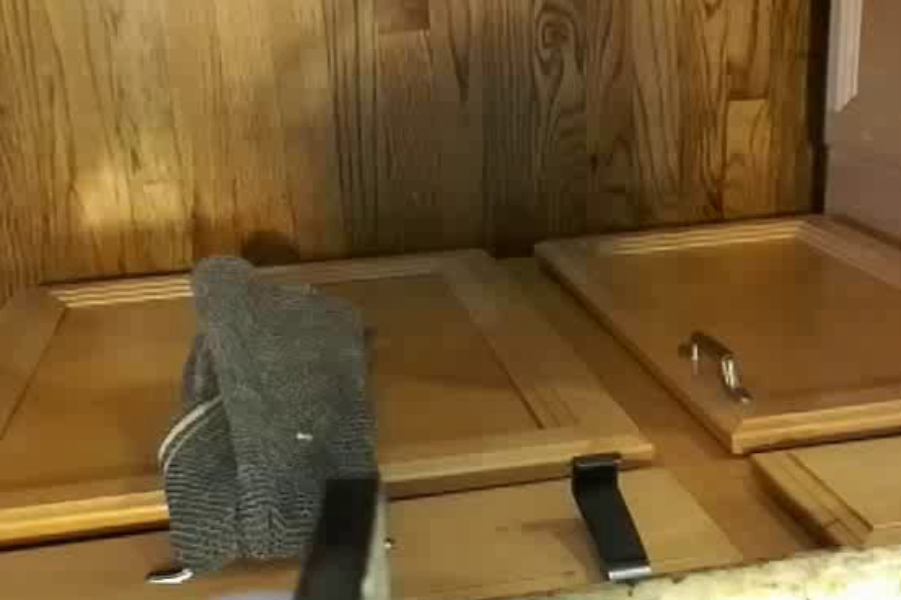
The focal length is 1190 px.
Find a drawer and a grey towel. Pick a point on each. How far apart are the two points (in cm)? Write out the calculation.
Drawer: at (877, 489), depth: about 67.7 cm
Grey towel: at (276, 405), depth: about 69.5 cm
Difference across the image: about 34.7 cm
Depth difference = 69.5 - 67.7 = 1.8 cm
Total distance = sqrt(difference across the image^2 + depth difference^2) = sqrt(34.7^2 + 1.8^2) = 34.7 cm
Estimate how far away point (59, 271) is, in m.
1.34
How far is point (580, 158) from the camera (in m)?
1.41
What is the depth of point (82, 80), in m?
1.28
